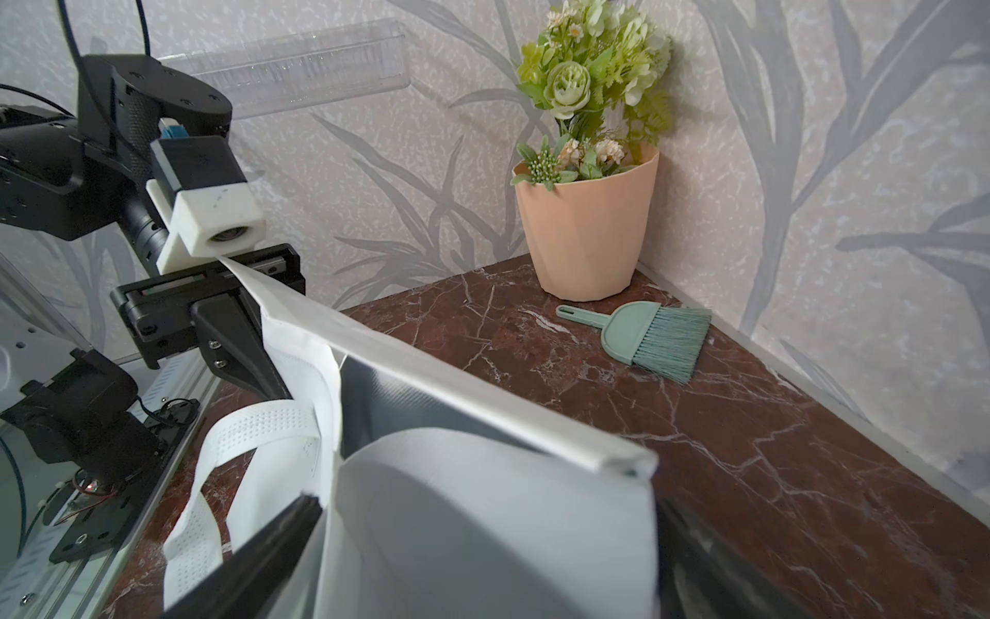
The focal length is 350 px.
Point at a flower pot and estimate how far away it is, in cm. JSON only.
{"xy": [586, 220], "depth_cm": 44.9}
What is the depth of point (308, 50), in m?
0.532
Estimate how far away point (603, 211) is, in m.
0.440
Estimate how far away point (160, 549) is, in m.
0.353
